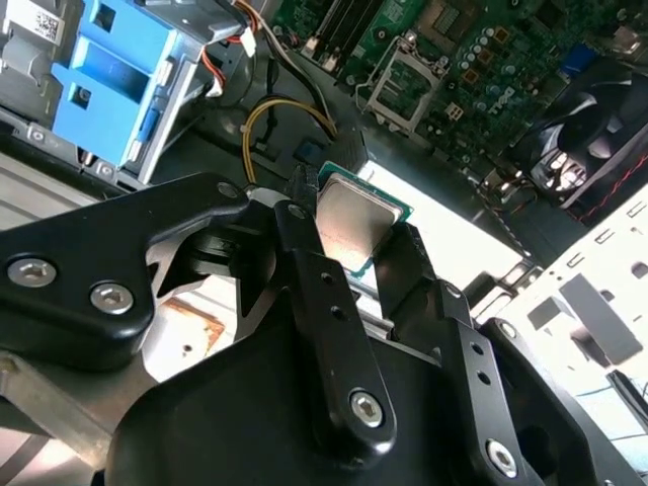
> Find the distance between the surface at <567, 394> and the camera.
Roughly 4.0 inches.
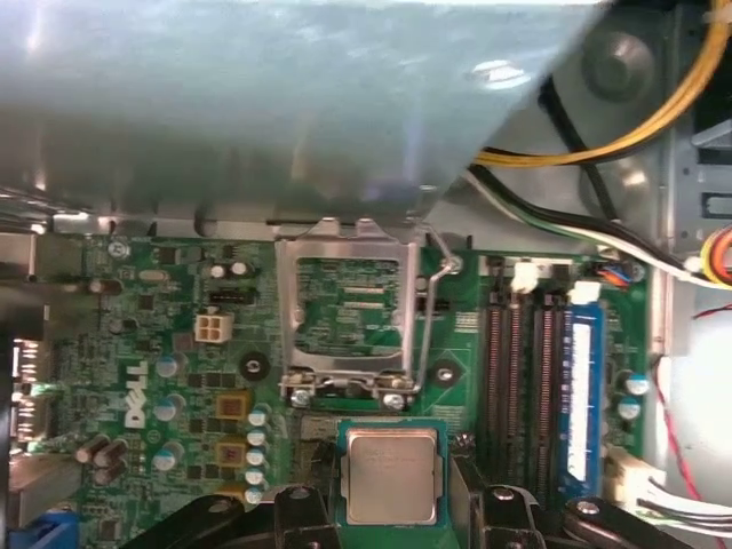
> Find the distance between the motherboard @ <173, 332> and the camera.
Roughly 7.0 inches.
